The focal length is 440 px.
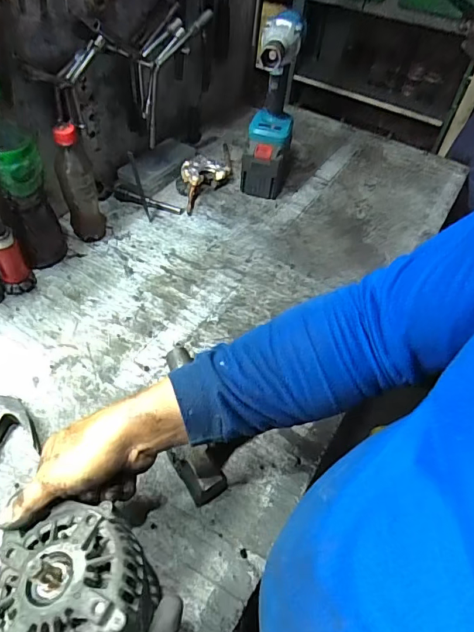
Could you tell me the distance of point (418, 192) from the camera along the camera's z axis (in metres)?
0.911

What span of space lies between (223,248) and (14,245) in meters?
0.323

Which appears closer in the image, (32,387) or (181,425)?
(181,425)

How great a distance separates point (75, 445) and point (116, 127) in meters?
0.620

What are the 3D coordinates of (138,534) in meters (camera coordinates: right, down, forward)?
(-0.105, 0.233, 0.465)

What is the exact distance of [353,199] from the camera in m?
0.876

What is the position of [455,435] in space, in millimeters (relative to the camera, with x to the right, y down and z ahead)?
(112, 62, 226)

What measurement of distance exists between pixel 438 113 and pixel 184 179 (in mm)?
1290

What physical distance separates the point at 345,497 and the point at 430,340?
13.3 centimetres

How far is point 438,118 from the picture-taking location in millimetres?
1661

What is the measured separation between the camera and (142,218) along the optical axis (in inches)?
31.24

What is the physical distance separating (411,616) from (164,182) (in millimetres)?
792

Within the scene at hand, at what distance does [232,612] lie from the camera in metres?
0.428

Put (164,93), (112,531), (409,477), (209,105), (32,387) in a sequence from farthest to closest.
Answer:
(209,105)
(164,93)
(32,387)
(112,531)
(409,477)

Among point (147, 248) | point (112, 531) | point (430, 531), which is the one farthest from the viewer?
point (147, 248)

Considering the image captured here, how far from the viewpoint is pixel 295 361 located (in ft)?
1.237

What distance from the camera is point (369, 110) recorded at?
5.569 ft

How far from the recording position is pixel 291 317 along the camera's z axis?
40.5cm

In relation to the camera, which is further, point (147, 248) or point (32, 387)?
point (147, 248)

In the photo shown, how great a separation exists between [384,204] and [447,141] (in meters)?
0.699

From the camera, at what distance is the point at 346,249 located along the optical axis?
2.533ft

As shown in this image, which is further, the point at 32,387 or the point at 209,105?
the point at 209,105

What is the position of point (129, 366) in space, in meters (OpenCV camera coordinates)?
(-0.147, 0.069, 0.595)
